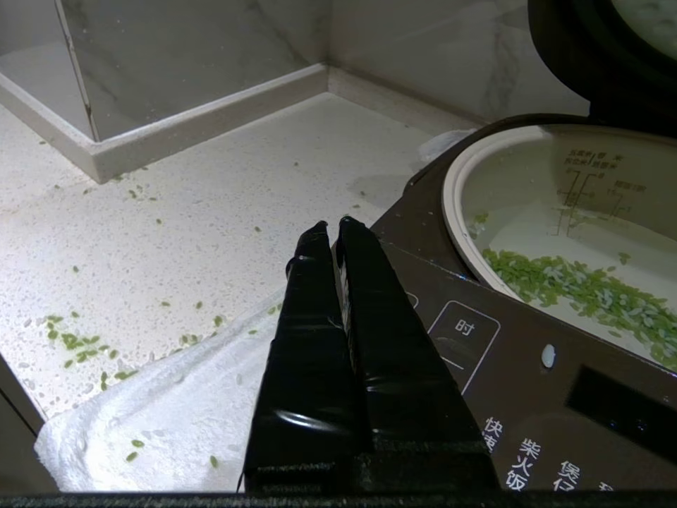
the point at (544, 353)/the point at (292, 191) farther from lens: The point at (292, 191)
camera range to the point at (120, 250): 456 mm
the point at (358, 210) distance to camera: 541 mm
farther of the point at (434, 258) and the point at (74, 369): The point at (74, 369)
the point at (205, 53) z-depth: 586 mm
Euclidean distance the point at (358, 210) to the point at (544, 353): 397 mm
